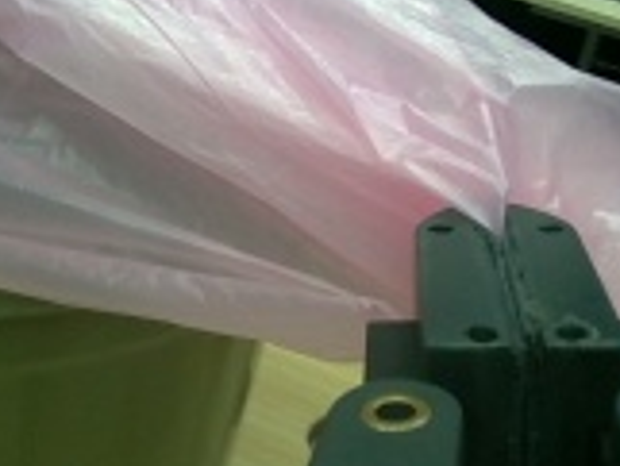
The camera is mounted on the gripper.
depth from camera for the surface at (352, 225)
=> That's 10.3 centimeters.
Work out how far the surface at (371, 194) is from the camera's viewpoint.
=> Its depth is about 10.2 centimeters.
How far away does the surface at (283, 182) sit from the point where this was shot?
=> The depth is 10.4 centimeters.
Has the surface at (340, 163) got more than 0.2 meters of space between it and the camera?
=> Nope.
